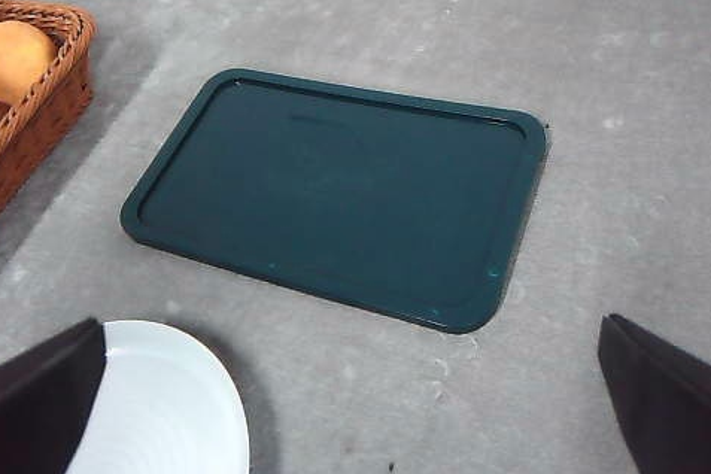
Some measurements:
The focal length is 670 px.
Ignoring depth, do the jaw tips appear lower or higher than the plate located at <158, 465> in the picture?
The jaw tips are higher in the picture.

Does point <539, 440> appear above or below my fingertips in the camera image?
Point <539, 440> appears below the fingertips in the camera image.

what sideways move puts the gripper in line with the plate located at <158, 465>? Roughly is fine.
It's 0.10 meters to the left.

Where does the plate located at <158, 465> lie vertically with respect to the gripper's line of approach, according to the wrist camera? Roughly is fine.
Moving 0.20 meters down aligns it.

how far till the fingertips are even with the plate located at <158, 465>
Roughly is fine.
The plate located at <158, 465>: 0.18 meters.

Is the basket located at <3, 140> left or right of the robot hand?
Going by the photo, left.

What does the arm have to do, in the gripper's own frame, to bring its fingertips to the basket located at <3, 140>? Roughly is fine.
The gripper should go 0.24 meters to the left, 0.07 meters down and 0.33 meters forward.

